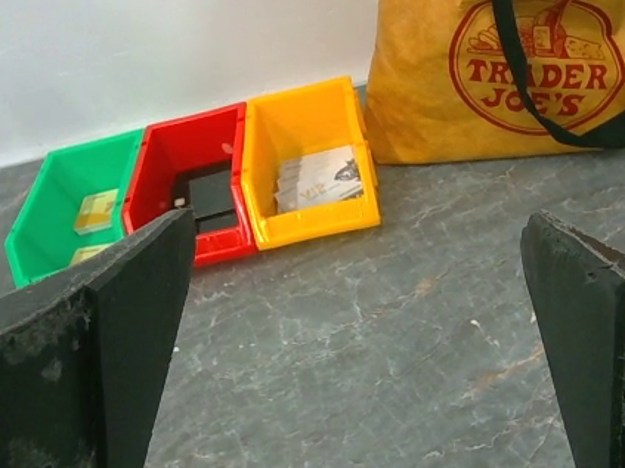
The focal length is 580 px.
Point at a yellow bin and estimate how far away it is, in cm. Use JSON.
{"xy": [315, 117], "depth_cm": 65.6}
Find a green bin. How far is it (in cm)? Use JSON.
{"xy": [43, 241], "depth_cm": 60.1}
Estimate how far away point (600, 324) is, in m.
0.10
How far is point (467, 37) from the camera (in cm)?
51.3
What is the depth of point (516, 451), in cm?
39.3
